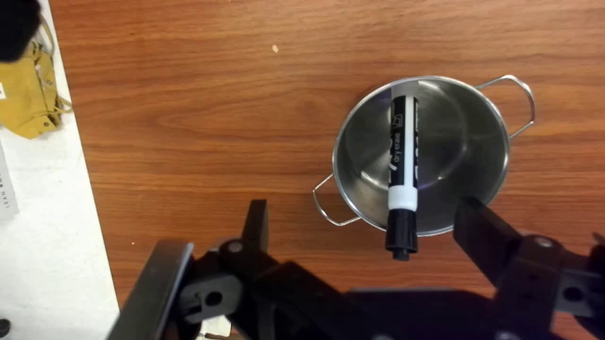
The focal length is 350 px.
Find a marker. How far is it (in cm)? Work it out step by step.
Location: (402, 155)
Edges: (389, 178), (416, 178)
Span in the image = 416 - 389 = 27 px
True span ≈ 1.6 cm
Distance = focal length * true span / span in the image = 350 * 1.6 / 27 = 20.7 cm
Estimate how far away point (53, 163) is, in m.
1.300
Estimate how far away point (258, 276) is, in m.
0.096
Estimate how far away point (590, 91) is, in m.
0.239
